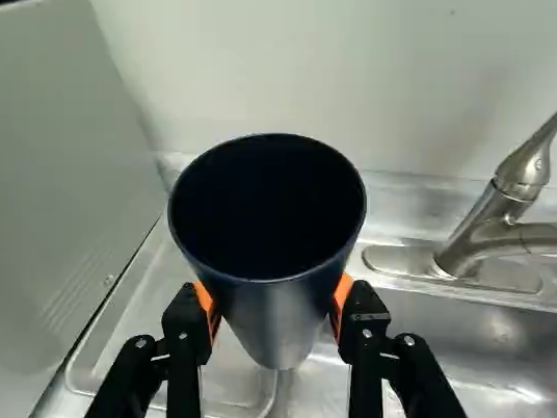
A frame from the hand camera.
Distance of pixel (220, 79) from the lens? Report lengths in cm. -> 36 centimetres
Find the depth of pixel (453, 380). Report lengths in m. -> 0.44 metres
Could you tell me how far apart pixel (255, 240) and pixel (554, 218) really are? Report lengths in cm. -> 50 centimetres
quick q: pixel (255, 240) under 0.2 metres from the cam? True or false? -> true
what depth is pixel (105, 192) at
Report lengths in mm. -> 304 millimetres
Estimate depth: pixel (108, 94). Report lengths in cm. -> 30 centimetres
